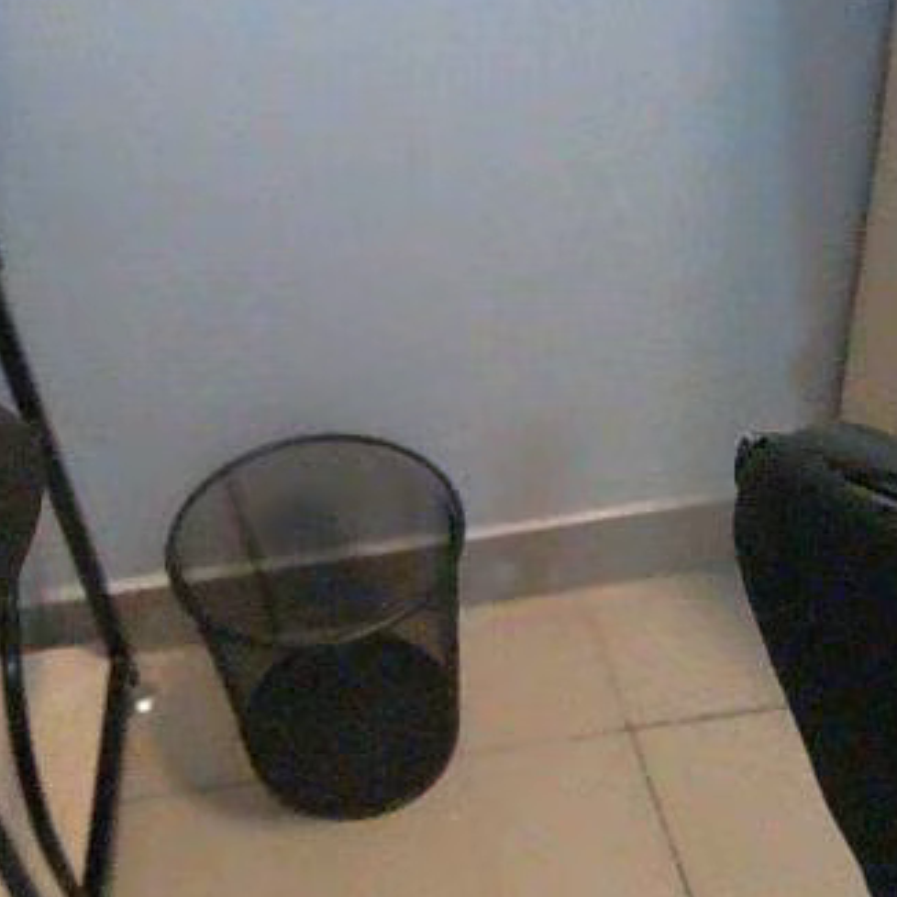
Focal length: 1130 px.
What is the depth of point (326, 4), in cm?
87.7
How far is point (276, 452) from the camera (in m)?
1.075
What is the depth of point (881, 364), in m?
0.943
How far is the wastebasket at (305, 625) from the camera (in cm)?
96.4
